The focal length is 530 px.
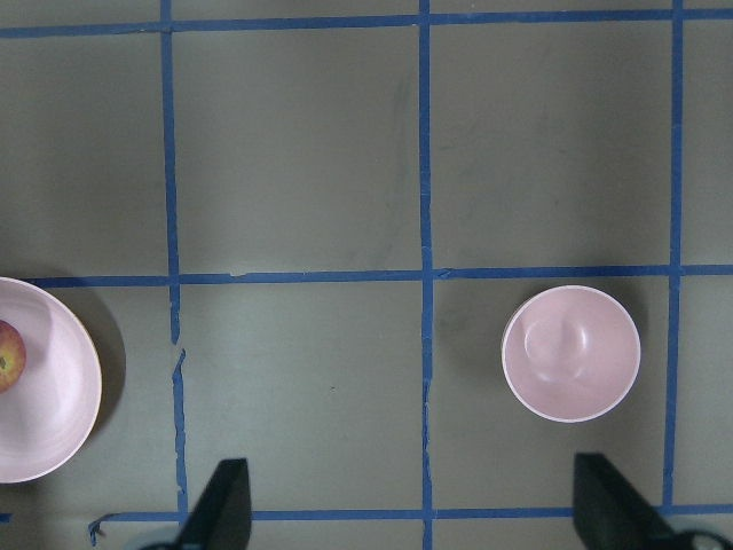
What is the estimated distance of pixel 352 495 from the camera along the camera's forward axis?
0.525 m

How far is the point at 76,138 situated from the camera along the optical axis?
50.3 cm

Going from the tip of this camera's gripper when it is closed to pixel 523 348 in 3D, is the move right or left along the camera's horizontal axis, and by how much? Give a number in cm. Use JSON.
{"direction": "right", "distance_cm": 13.8}

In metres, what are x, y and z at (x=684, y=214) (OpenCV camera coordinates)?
(0.299, -0.059, 0.501)

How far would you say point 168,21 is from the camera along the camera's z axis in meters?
0.495

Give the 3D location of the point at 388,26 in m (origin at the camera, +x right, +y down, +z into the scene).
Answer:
(0.019, -0.232, 0.493)

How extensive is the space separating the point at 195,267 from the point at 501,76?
1.116 feet

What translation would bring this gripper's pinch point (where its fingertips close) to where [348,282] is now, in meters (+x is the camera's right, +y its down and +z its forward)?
(-0.031, -0.052, 0.350)

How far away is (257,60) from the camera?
496mm

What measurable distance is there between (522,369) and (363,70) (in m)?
0.319

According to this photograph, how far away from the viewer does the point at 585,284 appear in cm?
50.9

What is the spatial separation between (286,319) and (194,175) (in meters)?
0.162

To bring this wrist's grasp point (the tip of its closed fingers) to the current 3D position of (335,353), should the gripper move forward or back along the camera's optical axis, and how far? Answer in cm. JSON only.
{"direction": "forward", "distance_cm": 35.5}

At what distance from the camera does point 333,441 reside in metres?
0.522

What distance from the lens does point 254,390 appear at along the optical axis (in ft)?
1.701

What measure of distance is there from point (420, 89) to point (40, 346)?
0.439 metres

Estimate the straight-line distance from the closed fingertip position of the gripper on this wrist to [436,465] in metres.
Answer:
0.388

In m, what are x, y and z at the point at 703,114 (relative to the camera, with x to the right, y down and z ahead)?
(0.313, -0.152, 0.494)

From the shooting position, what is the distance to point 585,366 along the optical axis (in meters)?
0.504

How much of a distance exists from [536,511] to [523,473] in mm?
41

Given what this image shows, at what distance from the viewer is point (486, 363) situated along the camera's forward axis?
20.29 inches

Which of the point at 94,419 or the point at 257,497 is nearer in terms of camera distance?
the point at 94,419

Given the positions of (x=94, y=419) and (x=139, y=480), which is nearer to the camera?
(x=94, y=419)

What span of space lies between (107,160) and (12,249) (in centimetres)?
12.7
